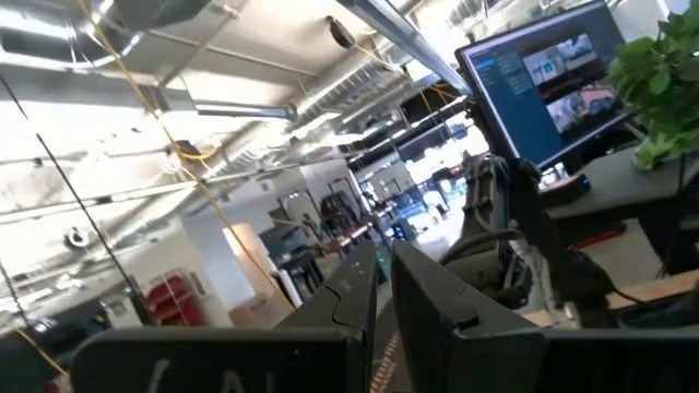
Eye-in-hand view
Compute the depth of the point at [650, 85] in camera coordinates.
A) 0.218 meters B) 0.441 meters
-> B)
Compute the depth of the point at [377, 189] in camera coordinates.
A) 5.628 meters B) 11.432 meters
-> A)
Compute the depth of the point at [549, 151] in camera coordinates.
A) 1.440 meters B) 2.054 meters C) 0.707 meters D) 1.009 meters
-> D)
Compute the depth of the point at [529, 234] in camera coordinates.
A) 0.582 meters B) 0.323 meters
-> A)
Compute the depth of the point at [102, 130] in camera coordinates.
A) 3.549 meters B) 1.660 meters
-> A)
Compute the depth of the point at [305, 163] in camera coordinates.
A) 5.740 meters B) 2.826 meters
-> A)
